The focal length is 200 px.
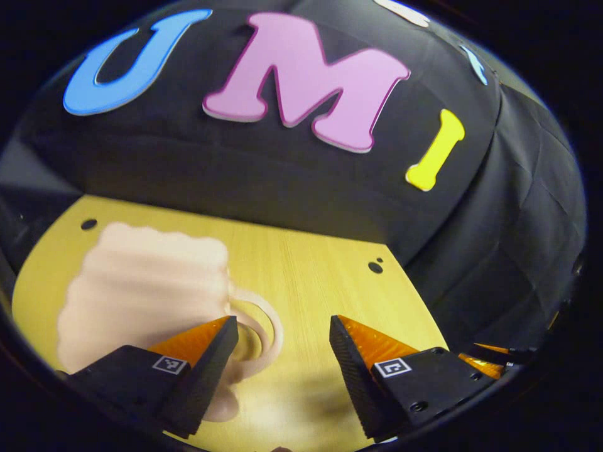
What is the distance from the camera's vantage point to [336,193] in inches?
19.29

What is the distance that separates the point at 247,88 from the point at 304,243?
0.465 meters

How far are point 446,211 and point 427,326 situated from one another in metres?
0.487

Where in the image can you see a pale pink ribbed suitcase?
(143,289)

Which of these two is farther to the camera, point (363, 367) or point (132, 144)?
point (132, 144)

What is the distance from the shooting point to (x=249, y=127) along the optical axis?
12.61 inches

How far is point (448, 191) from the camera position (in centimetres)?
56.3

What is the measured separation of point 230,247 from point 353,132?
40.4 cm

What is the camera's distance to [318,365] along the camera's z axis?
281 millimetres

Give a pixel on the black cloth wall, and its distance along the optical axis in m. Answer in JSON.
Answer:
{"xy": [275, 182], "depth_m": 0.439}

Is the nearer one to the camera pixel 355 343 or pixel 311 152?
pixel 355 343

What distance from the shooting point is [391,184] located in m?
0.492

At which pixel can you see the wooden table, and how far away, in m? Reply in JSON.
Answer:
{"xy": [313, 270], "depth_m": 0.496}

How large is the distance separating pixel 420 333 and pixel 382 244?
400mm

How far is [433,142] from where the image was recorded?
41.3 centimetres

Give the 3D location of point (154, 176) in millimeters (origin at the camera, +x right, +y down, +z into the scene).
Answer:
(-335, -134, 364)

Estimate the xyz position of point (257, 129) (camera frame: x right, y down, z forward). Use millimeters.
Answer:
(-79, -202, 326)

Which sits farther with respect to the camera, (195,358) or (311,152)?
(311,152)

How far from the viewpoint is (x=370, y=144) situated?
0.390m

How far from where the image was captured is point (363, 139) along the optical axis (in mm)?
377
